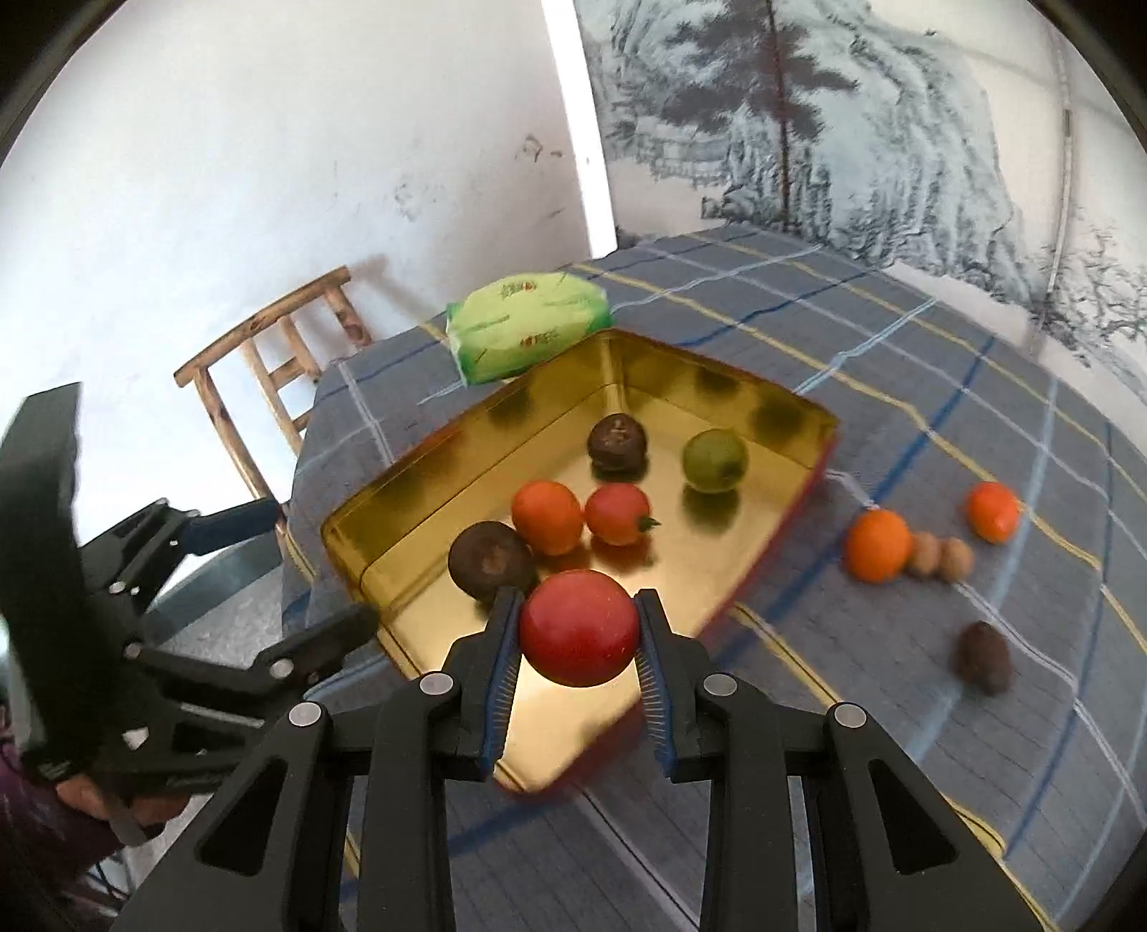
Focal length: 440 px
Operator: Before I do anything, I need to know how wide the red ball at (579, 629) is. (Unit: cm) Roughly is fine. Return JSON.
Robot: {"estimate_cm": 3}
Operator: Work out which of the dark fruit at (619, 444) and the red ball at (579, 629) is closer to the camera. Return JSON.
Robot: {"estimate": "red ball"}
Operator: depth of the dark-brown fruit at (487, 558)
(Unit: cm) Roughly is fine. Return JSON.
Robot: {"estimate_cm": 21}
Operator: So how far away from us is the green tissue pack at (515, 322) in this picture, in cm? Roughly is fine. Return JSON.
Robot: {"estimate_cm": 33}
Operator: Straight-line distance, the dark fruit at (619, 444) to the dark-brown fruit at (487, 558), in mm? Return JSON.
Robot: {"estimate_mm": 103}
